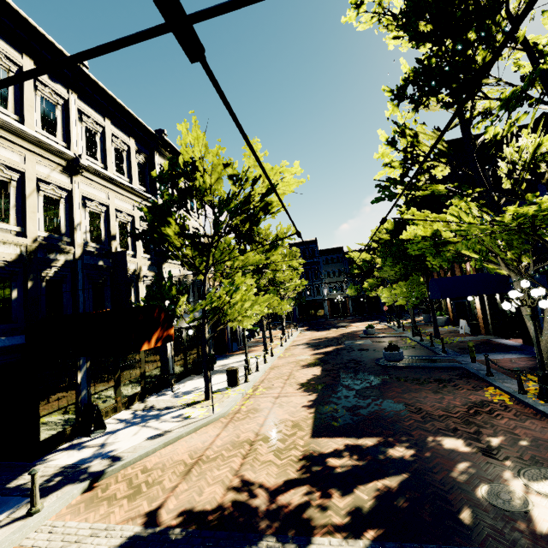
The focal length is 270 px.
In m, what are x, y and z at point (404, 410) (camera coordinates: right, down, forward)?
(4.33, 4.53, 9.09)

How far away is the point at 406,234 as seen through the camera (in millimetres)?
12359

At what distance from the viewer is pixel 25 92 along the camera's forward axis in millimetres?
9258

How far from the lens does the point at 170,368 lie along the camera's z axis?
14.8 m

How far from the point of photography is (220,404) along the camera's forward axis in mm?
11156

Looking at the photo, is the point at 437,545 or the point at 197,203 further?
the point at 197,203

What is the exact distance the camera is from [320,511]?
522 centimetres

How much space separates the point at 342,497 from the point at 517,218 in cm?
761

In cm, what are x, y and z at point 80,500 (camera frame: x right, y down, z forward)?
(-446, 523, 633)

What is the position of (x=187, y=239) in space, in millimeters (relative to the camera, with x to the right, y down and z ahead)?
(-3253, -1311, 10359)

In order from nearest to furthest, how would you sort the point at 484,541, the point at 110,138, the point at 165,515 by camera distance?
the point at 484,541 < the point at 165,515 < the point at 110,138

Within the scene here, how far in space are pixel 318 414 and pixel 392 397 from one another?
3023 millimetres

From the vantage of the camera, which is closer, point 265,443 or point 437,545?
point 437,545

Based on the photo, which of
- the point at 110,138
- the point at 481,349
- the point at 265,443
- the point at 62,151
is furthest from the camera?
the point at 481,349

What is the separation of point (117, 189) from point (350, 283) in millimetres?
38013

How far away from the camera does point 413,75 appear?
10.9m

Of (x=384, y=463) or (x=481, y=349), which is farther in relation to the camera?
(x=481, y=349)

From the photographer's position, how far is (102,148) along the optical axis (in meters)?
12.6

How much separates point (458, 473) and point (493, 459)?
41.5 inches

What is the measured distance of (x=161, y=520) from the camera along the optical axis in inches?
215

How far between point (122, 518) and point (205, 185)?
35.6 ft

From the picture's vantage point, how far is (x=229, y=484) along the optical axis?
632cm

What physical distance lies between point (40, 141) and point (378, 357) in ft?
61.3
